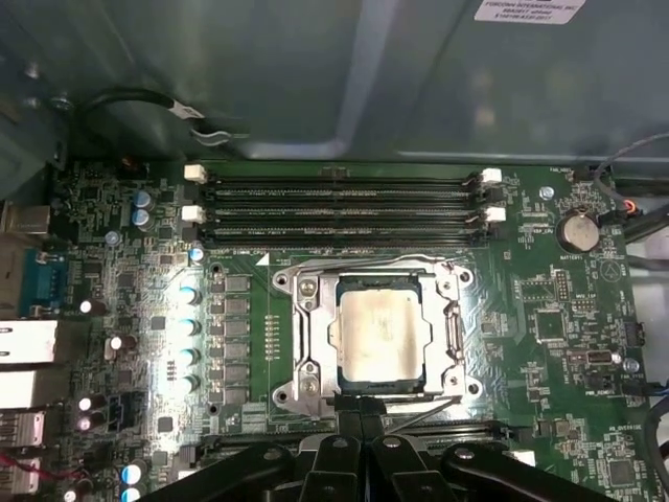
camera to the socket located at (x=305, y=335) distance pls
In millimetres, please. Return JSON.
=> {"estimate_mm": 200}
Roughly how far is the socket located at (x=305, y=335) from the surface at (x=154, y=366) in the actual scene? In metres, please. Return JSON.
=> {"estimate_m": 0.073}
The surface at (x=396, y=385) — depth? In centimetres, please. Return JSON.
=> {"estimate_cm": 20.3}
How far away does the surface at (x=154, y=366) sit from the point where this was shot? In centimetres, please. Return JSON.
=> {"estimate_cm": 19.5}
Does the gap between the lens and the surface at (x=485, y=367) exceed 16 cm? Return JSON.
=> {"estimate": true}
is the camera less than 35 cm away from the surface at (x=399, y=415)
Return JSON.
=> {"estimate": true}
